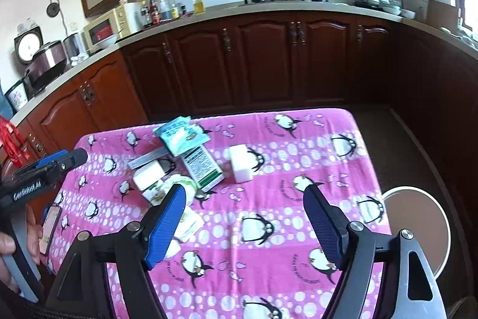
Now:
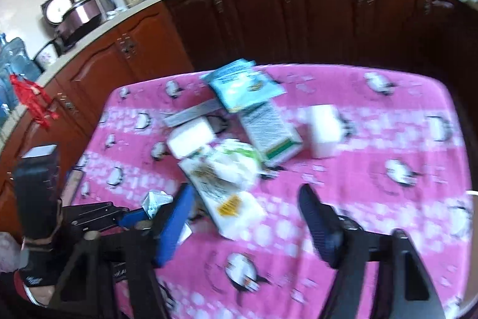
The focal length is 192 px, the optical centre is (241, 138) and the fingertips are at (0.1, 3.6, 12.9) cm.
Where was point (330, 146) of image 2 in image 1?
[244, 172]
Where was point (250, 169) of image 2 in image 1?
[191, 194]
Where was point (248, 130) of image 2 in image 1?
[188, 168]
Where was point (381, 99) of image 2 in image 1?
[288, 133]
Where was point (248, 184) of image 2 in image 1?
[190, 204]
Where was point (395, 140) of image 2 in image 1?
[300, 162]
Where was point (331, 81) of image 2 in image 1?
[249, 125]
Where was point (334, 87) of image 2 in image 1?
[251, 129]
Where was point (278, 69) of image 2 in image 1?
[208, 122]
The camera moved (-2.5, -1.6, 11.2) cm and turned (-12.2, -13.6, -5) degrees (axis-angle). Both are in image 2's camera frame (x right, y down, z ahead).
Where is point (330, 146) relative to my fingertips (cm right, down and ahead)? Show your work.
Same point in image 1: (244, 172)
Lens distortion: too large to triangulate
Depth ≈ 21.2 cm
Right of the camera ≈ 10.6 cm
Down from the camera ≈ 0.9 cm
From the fingertips = (right, down, depth) - fingertips = (10.6, 0.9, 21.2) - (0.1, 3.6, 12.9) = (10.5, -2.7, 8.3) cm
Is that point where the fingertips would close? no
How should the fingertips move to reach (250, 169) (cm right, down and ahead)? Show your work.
Same point in image 1: (191, 194)
Lens distortion: too large to triangulate
Depth ≈ 19.6 cm
Right of the camera ≈ 1.0 cm
Down from the camera ≈ 3.3 cm
From the fingertips = (right, down, depth) - fingertips = (1.0, 3.3, 19.6) - (0.1, 3.6, 12.9) = (0.9, -0.3, 6.7) cm
Is that point where the fingertips would close? no
